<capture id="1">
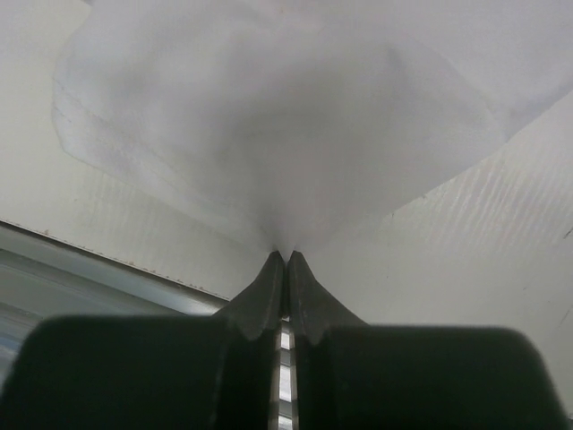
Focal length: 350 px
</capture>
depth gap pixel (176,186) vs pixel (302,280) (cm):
6
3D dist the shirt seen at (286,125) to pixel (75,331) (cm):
13
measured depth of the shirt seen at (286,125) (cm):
15
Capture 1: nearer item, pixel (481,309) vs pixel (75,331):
pixel (75,331)
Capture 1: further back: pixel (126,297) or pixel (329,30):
pixel (126,297)
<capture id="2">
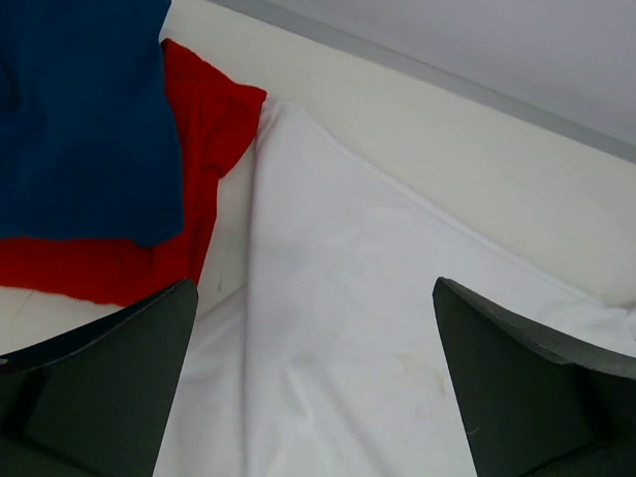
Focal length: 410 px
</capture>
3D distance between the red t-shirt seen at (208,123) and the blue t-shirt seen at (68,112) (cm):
9
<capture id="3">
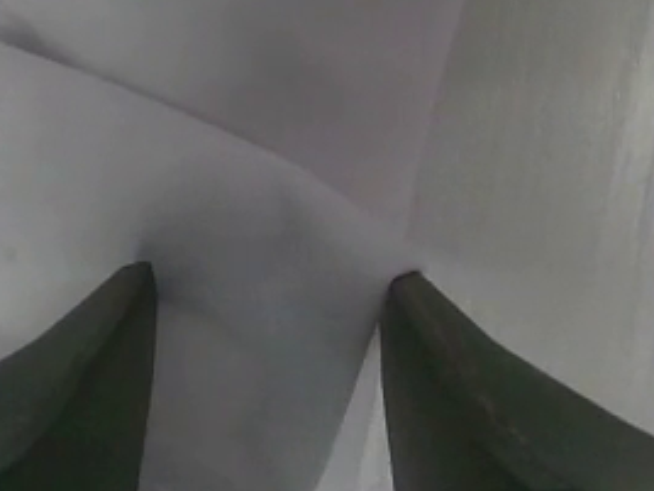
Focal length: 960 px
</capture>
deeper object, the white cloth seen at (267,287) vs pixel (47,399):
white cloth seen at (267,287)
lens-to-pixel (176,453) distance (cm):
16
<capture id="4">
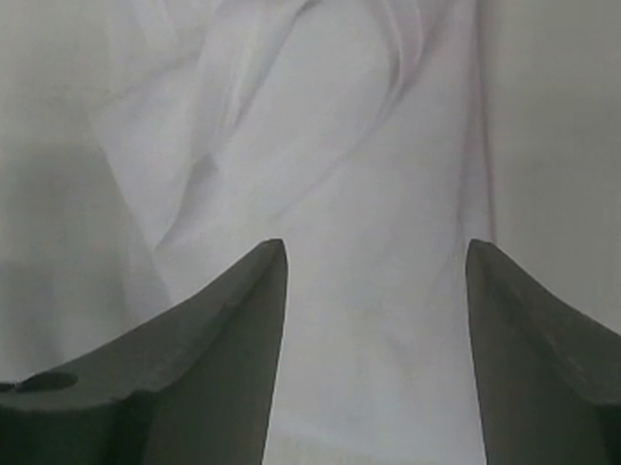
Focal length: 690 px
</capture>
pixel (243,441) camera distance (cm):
11
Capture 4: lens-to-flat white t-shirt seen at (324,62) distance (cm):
28
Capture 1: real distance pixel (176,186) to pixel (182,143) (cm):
2
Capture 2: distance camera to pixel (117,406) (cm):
9
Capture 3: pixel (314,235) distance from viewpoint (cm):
16
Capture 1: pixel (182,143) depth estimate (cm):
16
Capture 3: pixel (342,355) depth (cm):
16
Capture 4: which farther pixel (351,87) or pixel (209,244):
pixel (209,244)
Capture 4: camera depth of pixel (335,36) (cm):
28
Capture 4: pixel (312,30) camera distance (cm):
28
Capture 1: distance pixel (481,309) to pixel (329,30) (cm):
14
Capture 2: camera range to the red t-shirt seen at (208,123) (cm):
30
